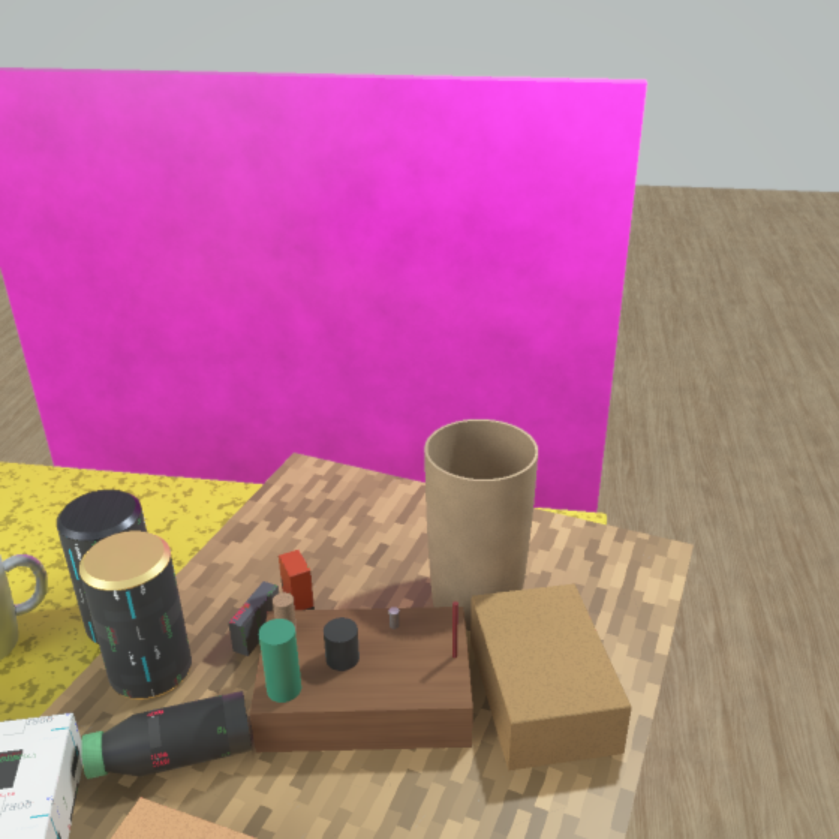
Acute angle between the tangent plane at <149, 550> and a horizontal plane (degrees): 0
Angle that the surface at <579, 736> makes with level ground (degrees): 90
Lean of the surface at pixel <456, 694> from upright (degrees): 90
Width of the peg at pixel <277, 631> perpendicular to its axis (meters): 0.025
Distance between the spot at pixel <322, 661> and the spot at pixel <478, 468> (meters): 0.212
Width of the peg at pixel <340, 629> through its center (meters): 0.026
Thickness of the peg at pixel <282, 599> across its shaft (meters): 0.016
